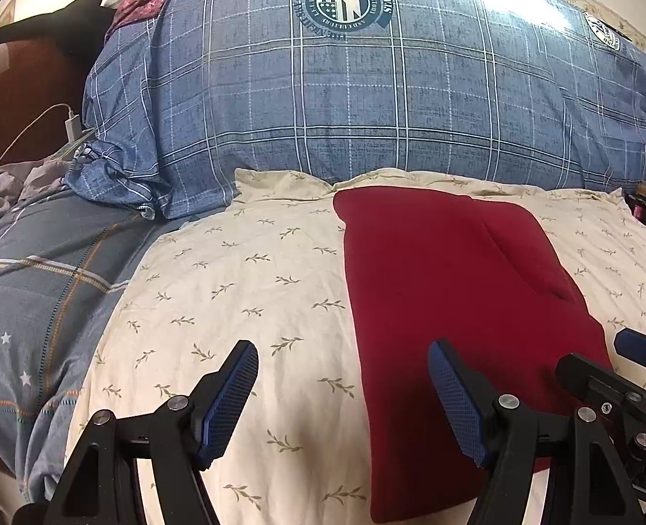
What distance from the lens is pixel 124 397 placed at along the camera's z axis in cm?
19.3

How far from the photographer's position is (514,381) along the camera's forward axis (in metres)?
0.131

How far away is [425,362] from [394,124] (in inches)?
14.41

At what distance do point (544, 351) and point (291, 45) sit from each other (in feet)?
1.629

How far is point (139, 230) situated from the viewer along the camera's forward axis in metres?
0.417

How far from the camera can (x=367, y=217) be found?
0.245m

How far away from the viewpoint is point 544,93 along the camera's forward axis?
1.071 ft

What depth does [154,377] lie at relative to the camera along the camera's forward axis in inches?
8.10

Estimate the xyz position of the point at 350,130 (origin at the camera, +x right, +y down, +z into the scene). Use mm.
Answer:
(39, -198, 406)

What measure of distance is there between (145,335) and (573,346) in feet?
1.169

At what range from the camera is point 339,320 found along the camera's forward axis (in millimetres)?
234

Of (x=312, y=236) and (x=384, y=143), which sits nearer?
(x=312, y=236)

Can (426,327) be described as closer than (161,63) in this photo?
Yes

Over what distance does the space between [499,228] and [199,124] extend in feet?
1.491

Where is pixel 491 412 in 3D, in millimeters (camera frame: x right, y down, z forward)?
(49, 45, 67)

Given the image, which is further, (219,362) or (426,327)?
(219,362)

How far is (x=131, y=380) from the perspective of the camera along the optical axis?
20.6 centimetres

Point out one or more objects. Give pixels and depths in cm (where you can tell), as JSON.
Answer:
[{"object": "blue plaid duvet", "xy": [386, 99], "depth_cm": 38.6}, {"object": "round badge", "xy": [344, 2]}]
